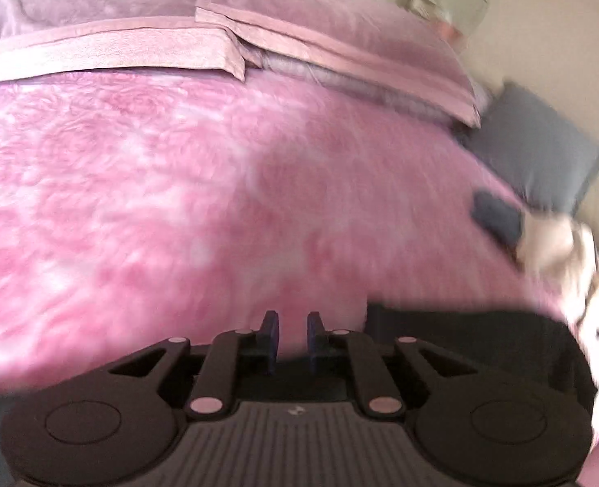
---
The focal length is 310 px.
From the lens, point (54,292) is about one hundred seventy-one millimetres away.
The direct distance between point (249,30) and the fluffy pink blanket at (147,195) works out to four hundred one millimetres.
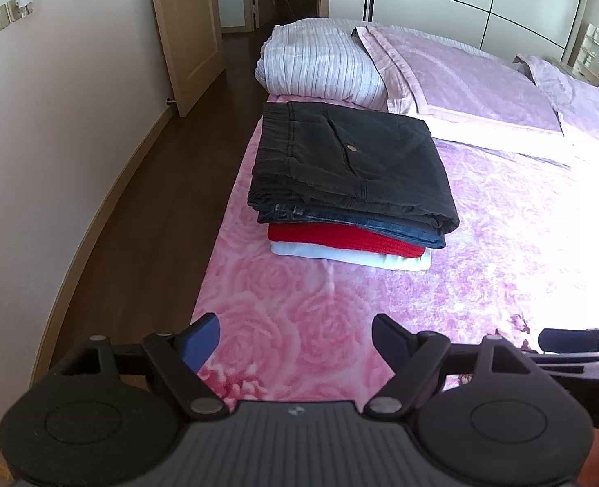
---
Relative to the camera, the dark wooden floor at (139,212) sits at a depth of one thousand two hundred forty-two millimetres.
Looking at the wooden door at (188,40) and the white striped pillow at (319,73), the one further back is the wooden door.
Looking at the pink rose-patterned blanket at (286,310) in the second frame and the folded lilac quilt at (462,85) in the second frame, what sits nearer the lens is the pink rose-patterned blanket.
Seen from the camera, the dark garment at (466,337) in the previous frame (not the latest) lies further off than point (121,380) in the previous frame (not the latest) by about one hundred sixty-one millimetres.
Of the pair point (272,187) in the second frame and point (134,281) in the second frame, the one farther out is point (134,281) in the second frame.
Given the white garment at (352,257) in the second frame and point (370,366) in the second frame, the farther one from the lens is the white garment at (352,257) in the second frame.
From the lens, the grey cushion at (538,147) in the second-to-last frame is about six hundred eight millimetres away.
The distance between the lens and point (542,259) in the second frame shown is five hundred thirty-six millimetres.
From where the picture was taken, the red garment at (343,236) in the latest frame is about four hundred sixty-five millimetres away.
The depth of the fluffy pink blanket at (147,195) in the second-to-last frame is two hundred sixty-nine millimetres.
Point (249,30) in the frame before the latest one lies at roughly four hundred sixty-two millimetres from the camera.
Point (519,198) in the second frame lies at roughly six hundred forty-nine millimetres from the camera.
